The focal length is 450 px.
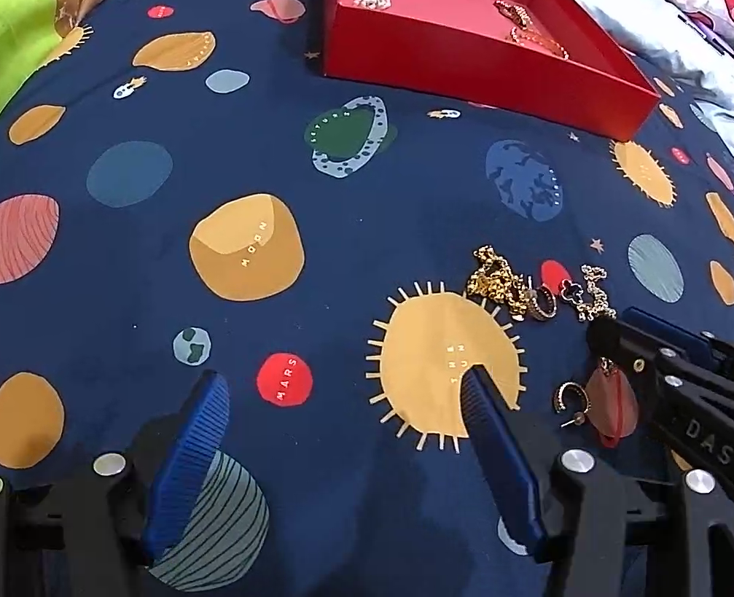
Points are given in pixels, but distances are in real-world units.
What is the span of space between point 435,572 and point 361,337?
0.090 m

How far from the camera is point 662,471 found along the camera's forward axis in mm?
168

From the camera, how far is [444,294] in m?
0.185

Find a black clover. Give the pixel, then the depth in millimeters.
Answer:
(576,292), 205 millimeters

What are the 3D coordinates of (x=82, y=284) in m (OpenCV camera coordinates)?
(-0.107, -0.003, 0.146)

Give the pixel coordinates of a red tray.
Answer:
(487, 89)

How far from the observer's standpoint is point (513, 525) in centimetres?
7.6

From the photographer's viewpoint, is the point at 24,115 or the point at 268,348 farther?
the point at 24,115

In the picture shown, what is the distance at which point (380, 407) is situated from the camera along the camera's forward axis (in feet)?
0.511

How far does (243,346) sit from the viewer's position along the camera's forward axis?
15.3 cm

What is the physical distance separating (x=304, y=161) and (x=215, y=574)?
0.174 meters

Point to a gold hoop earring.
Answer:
(569, 399)

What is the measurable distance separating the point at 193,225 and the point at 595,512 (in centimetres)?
16.6

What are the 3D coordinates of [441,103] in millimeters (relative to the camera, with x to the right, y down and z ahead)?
(45, -114, 245)

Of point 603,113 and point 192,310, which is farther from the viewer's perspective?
point 603,113

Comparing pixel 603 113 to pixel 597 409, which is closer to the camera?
pixel 597 409

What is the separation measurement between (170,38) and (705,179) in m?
0.453

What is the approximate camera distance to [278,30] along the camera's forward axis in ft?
0.842

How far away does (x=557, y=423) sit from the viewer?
16.9cm

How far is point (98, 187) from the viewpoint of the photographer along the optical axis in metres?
0.168
